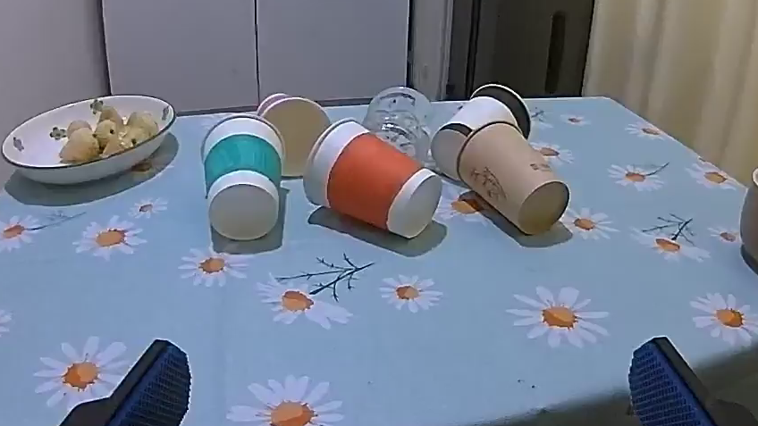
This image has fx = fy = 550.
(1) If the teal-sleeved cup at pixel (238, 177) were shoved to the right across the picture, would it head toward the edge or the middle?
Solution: the middle
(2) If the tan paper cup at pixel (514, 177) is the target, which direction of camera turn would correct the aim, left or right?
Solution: right
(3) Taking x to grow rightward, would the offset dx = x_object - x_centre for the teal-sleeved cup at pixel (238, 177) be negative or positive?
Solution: negative
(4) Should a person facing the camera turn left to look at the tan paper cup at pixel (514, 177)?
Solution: yes
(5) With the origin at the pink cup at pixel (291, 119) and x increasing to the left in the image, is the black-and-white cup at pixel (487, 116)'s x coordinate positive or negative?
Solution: negative
